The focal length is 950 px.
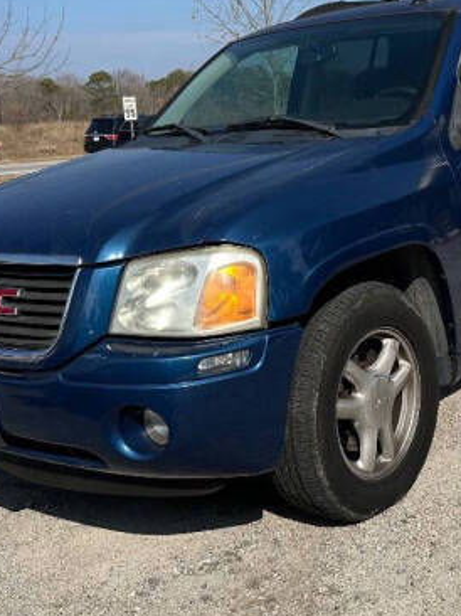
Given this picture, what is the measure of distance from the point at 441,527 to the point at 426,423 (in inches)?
14.7

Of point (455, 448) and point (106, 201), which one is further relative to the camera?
point (455, 448)

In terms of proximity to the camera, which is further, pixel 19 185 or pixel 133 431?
pixel 19 185

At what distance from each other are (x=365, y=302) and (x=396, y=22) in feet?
5.35

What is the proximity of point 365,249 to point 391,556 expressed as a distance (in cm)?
97

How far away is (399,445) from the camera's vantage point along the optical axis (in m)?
3.34

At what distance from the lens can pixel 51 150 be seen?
4183cm

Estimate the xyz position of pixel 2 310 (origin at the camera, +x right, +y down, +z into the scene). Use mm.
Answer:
(-723, 2, 3098)

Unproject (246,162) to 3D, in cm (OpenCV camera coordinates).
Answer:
(6, -52, 336)

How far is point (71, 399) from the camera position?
2857 mm

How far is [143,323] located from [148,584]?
828 millimetres

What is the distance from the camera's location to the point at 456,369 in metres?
3.72

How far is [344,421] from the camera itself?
126 inches

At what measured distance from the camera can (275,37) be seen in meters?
4.67

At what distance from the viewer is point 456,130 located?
3625 millimetres

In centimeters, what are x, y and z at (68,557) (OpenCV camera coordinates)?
(-53, 81, 328)

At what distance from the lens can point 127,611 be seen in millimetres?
2926

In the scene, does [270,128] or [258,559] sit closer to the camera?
[258,559]

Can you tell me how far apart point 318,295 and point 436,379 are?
642 mm

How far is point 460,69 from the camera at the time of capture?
3.79 m

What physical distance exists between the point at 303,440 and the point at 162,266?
684mm
